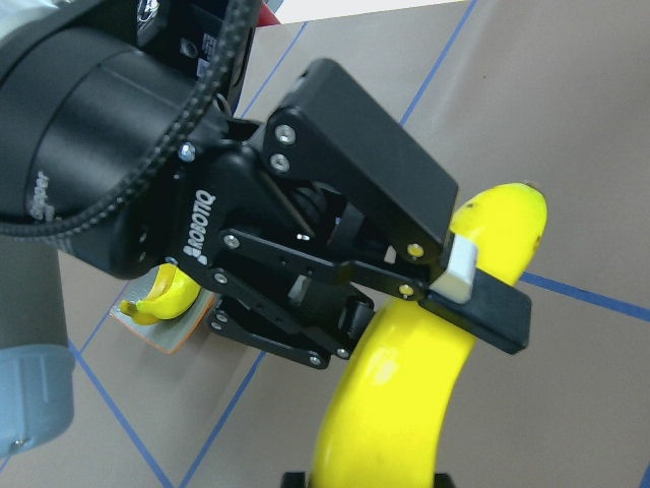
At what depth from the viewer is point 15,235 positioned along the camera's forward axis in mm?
139

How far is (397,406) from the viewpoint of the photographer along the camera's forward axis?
14.1 centimetres

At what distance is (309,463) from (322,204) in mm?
413

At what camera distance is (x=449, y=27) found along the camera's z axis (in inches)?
27.82

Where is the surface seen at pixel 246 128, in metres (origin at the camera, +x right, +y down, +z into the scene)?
(-0.024, -0.035, 0.143)

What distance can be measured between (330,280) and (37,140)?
9.2cm

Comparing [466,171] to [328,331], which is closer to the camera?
[328,331]

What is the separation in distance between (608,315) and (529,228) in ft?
0.918

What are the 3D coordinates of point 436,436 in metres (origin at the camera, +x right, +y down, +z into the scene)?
(0.033, 0.058, 0.141)

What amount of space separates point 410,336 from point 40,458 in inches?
33.12

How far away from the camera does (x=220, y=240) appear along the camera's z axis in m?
0.157

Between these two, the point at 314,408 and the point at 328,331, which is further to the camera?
the point at 314,408

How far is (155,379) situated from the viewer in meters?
0.691

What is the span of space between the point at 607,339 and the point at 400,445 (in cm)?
32.8

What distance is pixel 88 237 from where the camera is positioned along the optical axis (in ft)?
0.468

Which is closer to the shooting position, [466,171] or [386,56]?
[466,171]

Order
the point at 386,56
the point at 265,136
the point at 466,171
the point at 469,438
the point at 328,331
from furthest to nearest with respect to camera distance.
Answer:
1. the point at 386,56
2. the point at 466,171
3. the point at 469,438
4. the point at 328,331
5. the point at 265,136

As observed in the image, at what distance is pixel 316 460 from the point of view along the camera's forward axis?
0.141 m

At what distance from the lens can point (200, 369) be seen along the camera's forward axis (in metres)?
0.648

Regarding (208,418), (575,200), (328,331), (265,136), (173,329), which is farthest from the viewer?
(173,329)

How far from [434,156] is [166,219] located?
1.596 feet

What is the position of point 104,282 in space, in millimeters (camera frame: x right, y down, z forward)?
(-436, 78, 924)

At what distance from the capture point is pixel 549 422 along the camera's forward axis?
15.02 inches
